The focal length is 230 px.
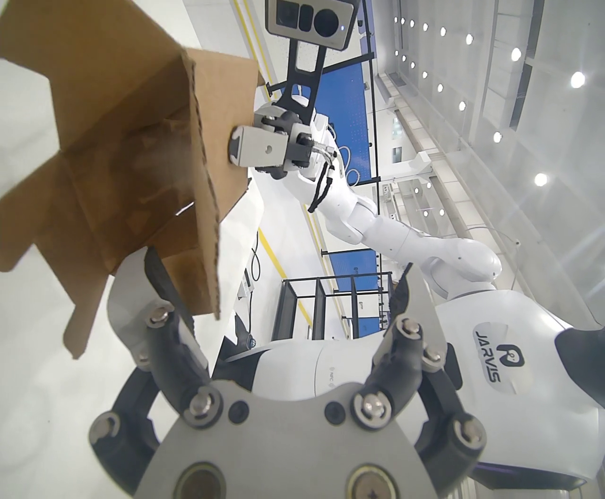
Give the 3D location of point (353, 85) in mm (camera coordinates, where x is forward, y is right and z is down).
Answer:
(2407, 700, -1837)

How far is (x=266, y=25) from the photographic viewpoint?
163 millimetres

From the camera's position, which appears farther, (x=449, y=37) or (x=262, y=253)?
(x=449, y=37)

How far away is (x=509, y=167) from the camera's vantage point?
132.65 inches

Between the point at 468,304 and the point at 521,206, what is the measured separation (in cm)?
446.0

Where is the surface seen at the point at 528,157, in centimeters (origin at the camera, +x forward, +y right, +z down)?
(298.7, 345.0, -138.7)

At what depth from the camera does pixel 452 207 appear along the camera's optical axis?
14.818 ft

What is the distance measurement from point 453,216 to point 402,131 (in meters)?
2.416

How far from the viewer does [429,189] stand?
5132mm

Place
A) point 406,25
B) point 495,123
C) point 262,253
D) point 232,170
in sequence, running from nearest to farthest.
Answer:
1. point 232,170
2. point 262,253
3. point 495,123
4. point 406,25

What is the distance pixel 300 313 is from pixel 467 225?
372.2 centimetres

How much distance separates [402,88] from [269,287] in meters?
6.344

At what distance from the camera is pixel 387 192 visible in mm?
5443

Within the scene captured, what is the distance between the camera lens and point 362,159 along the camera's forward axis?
2.903 meters

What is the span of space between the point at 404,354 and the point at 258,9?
322.3 cm

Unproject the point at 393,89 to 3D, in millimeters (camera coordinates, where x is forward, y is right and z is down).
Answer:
(5493, 2623, -4141)

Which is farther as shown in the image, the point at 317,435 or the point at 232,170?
the point at 232,170

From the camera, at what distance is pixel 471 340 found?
1.065ft

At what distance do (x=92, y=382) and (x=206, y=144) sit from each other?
28.3cm

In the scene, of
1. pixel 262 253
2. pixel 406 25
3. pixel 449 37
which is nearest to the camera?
pixel 262 253

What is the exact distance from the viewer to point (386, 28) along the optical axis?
4791 mm

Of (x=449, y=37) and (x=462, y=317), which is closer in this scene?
(x=462, y=317)

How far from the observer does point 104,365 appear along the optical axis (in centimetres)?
23.9
